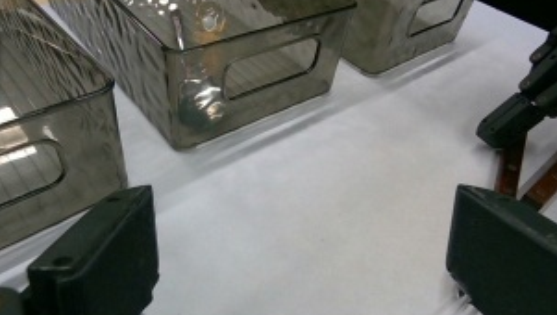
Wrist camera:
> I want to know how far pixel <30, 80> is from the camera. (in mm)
304
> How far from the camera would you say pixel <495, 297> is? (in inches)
3.2
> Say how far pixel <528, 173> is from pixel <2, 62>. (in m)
0.416
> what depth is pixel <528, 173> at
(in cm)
30.6
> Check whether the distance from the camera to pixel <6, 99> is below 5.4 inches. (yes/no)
No
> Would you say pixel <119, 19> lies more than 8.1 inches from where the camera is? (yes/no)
Yes
